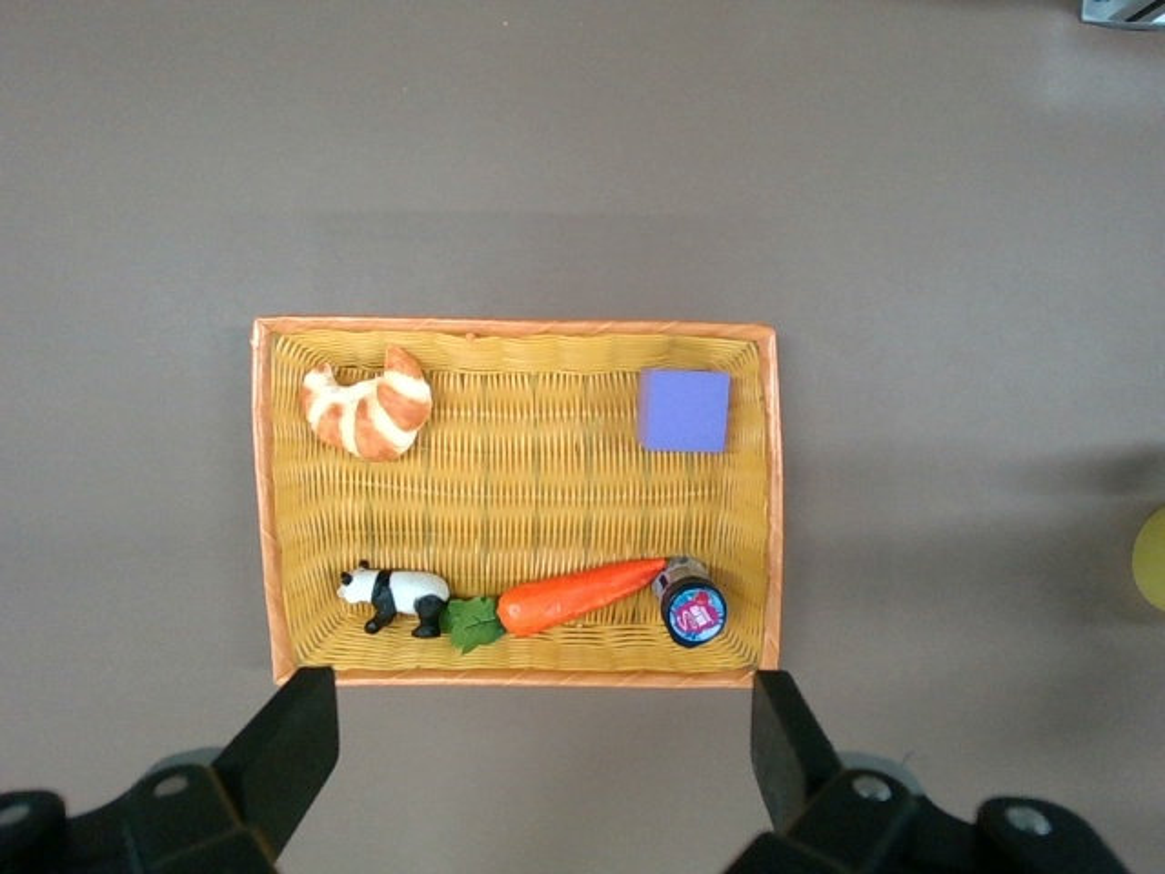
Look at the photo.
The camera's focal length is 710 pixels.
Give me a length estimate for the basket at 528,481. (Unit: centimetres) 39.6 centimetres
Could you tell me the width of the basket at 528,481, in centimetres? 27.7 centimetres
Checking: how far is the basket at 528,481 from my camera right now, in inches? 23.5 inches
